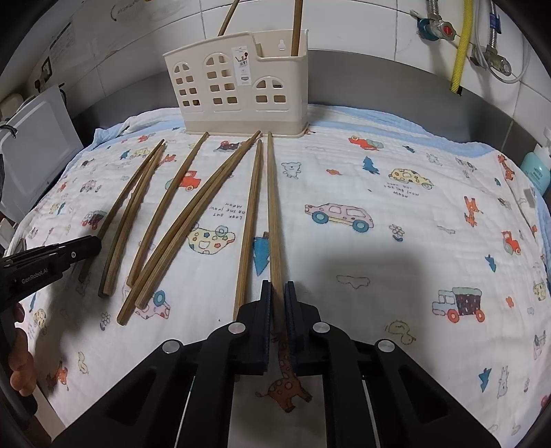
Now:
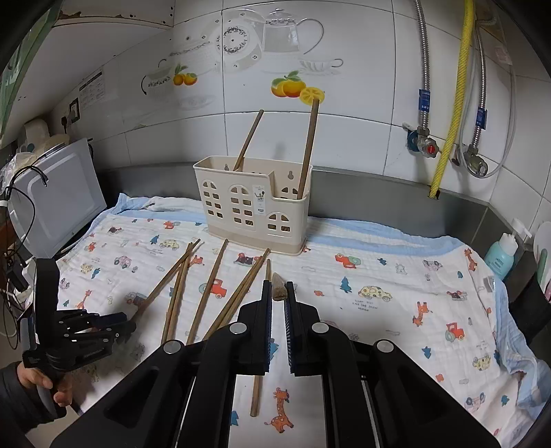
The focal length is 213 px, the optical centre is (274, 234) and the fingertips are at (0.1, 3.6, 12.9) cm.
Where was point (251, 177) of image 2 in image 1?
[230, 38]
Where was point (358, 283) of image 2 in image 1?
[386, 164]
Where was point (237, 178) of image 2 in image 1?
[212, 45]
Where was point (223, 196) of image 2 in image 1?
[198, 75]
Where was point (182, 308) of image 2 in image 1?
[140, 212]
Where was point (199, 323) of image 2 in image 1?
[158, 225]
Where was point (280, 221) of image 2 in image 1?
[272, 89]
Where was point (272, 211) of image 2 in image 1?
[259, 77]
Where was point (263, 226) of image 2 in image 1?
[250, 101]
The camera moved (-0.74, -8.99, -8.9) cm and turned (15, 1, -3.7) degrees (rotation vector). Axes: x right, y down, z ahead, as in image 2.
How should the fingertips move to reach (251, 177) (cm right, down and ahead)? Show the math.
Match in image 1: (230, 38)
Lens distortion: too large to triangulate
Estimated depth ≈ 29.5 cm
Right of the camera ≈ -3.3 cm
Down from the camera ≈ -8.2 cm
From the fingertips = (right, down, depth) - fingertips = (-3.3, -8.2, 29.5) - (0.1, 3.6, 12.9) = (-3.4, -11.8, 16.6) cm
Between the fingers? no
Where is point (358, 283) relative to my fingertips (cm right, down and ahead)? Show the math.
Match in image 1: (386, 164)
Lens distortion: too large to triangulate
Estimated depth ≈ 30.8 cm
Right of the camera ≈ 13.1 cm
Down from the camera ≈ 7.7 cm
From the fingertips = (right, down, depth) - fingertips = (13.1, 7.7, 30.8) - (0.1, 3.6, 12.9) = (13.0, 4.1, 17.9) cm
Between the fingers? no
